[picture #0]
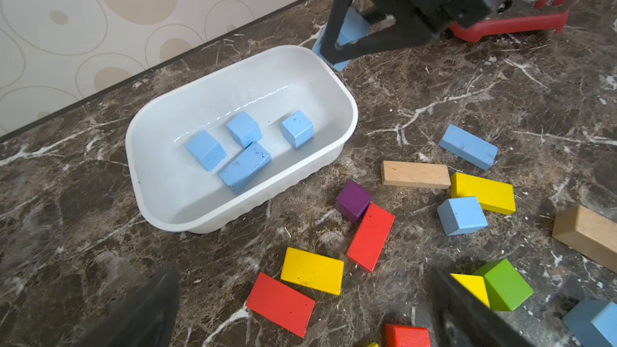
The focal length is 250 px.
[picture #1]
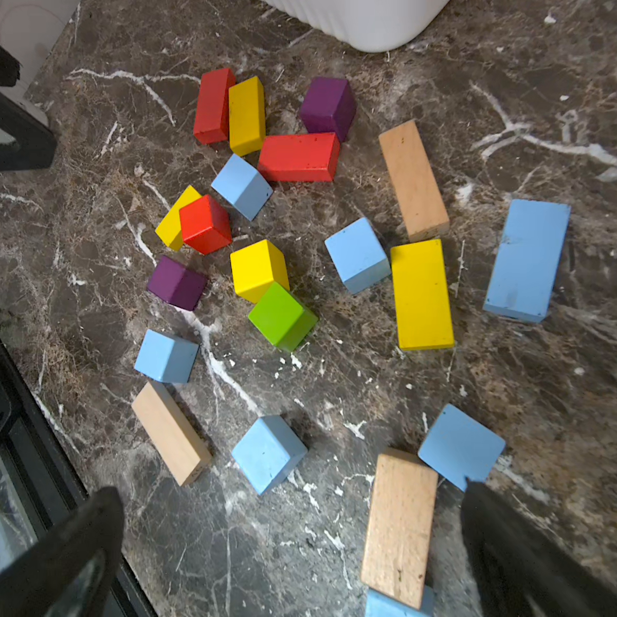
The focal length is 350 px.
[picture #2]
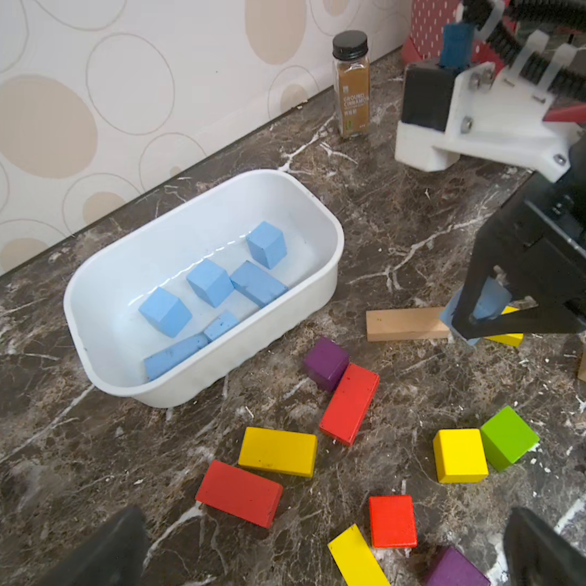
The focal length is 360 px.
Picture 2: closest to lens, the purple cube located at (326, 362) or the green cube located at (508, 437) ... the green cube
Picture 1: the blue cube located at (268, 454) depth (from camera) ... 21 centimeters
